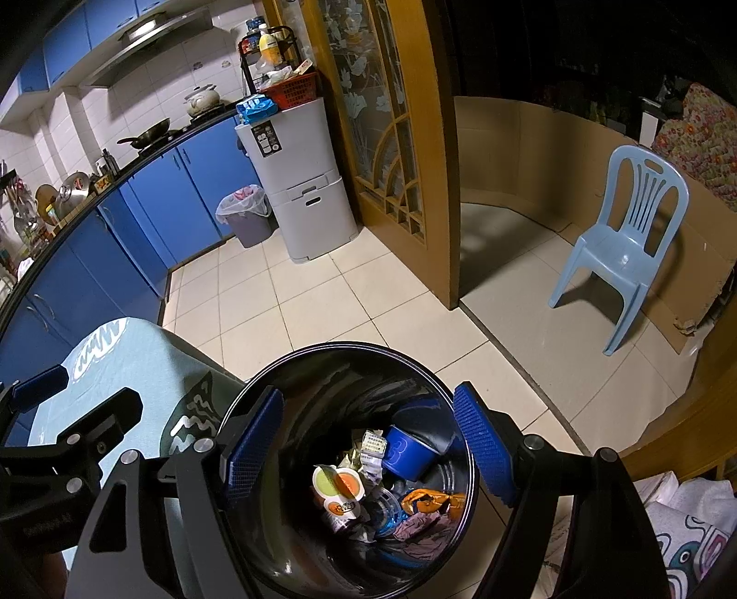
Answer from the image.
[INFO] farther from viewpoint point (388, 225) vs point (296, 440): point (388, 225)
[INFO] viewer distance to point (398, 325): 0.95 metres
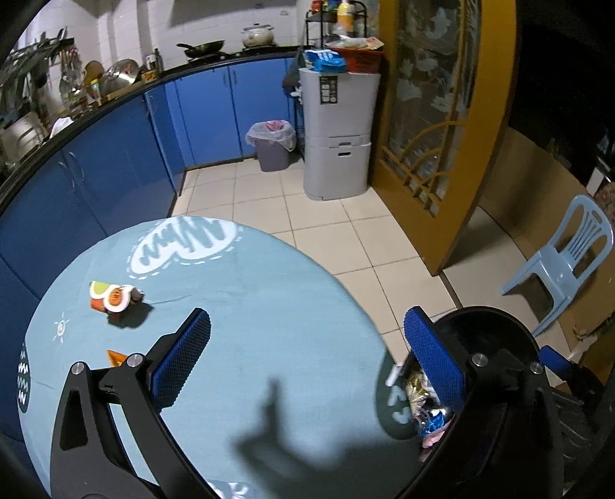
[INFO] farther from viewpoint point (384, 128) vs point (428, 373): point (384, 128)
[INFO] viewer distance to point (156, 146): 1.05 metres
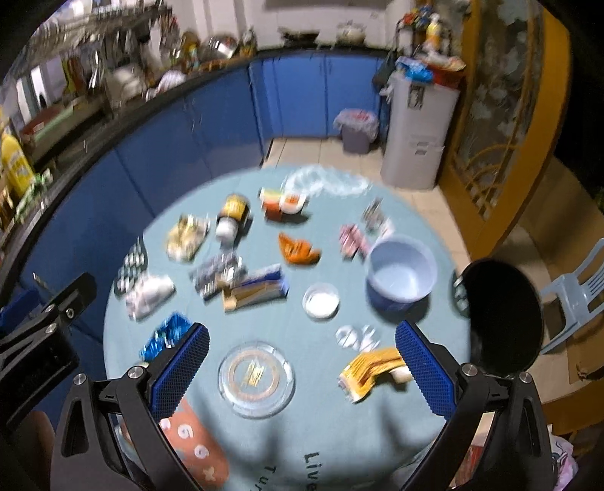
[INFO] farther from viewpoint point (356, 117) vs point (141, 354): point (356, 117)
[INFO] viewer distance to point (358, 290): 0.28 metres
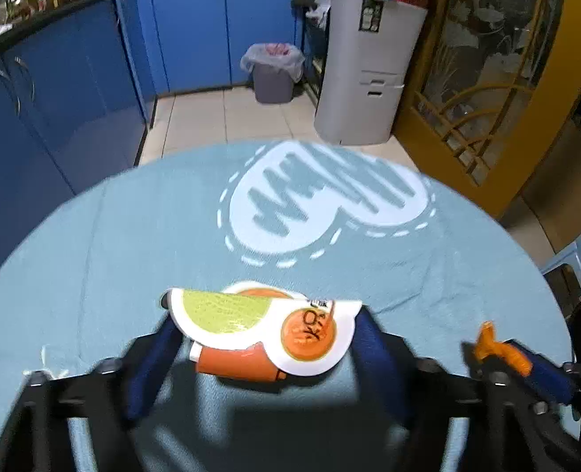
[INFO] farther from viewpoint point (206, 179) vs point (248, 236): point (206, 179)
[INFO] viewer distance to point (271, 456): 0.09 metres
